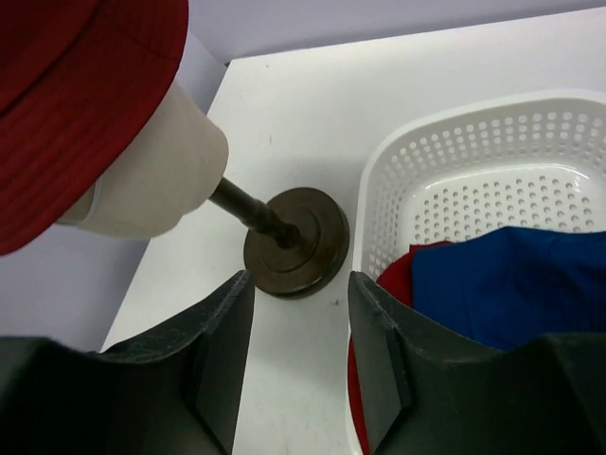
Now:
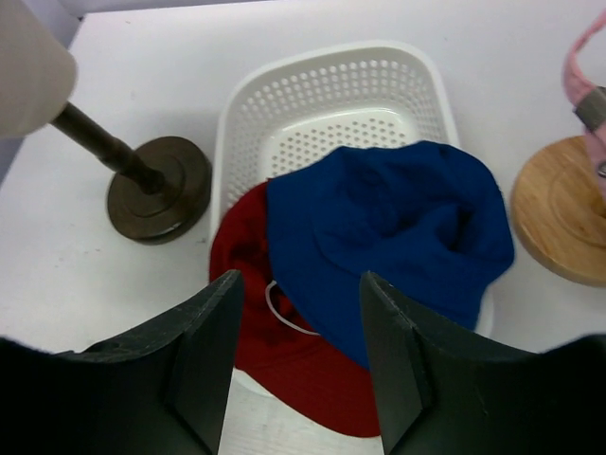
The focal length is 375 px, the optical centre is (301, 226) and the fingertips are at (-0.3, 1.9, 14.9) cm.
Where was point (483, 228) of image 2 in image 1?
out of view
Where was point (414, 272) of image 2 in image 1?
out of view
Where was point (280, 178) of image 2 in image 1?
[426, 248]
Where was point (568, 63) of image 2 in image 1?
out of view
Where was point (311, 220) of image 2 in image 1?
[466, 311]
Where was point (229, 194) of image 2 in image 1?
[370, 266]
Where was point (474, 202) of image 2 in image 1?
out of view
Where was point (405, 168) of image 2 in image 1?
out of view
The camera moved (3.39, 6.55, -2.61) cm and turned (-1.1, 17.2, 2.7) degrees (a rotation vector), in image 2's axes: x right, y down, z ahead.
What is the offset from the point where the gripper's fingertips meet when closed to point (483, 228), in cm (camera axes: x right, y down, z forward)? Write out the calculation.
Same point in image 1: out of view, so can't triangulate
Depth by eye: about 27.3 cm
Right of the camera: about 13.4 cm
Down from the camera: about 0.2 cm
From the fingertips = (right, down, depth) - fingertips = (13.4, 0.2, 27.3) - (-0.3, 1.9, 14.9) = (13.7, -1.7, 12.4) cm
Would the fingertips close on that exact spot? no
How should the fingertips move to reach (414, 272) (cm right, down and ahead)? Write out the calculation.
Same point in image 1: out of view, so can't triangulate
Depth by eye: about 24.4 cm
Right of the camera = (x - centre x) * depth / focal length = (414 - 301) * 24.4 / 375 = 7.4 cm
Down from the camera = (y - centre y) * depth / focal length = (272 - 226) * 24.4 / 375 = 3.0 cm
From the fingertips = (right, down, depth) - fingertips = (7.4, 3.0, 24.4) - (-0.3, 1.9, 14.9) = (7.7, 1.1, 9.5) cm
Would the fingertips close on that exact spot? no
